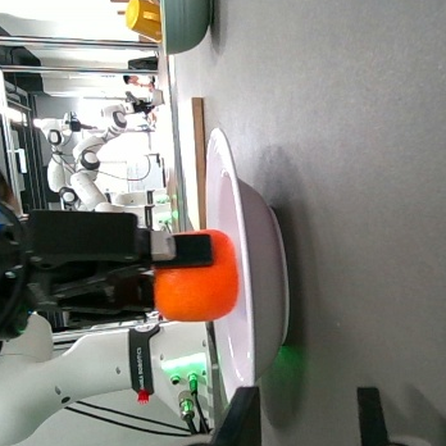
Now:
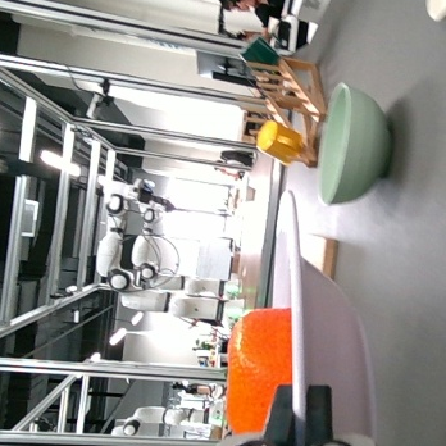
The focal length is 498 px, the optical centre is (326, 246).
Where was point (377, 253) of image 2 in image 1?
[217, 91]
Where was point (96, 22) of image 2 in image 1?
out of view
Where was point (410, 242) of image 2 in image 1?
[227, 68]
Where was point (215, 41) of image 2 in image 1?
out of view
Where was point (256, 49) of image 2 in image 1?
out of view
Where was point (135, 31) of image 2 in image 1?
out of view
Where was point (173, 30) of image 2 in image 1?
out of view
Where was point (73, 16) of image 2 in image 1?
out of view
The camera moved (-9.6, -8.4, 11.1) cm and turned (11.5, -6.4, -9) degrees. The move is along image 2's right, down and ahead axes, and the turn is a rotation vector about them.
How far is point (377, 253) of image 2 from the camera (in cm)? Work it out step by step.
In image 1: (217, 91)
Lens distortion: small
Corrected for the turn = (217, 91) rotated by (-11.5, 6.4, 9) degrees = (294, 187)
Parallax in x = 294 - 377 = -83 px
Pixels from centre = 294 - 326 = -32 px
Depth = (focal length * move right - pixels from centre * move ahead) / parallax = (498 * (-9.6) - (-32) * 11.1) / (-83) = (-4780.8 - (-355.2)) / (-83) = -4425.6 / (-83) = 53.3 cm
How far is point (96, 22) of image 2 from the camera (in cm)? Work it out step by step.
In image 1: out of view, so can't triangulate
Depth ~ 134.2 cm
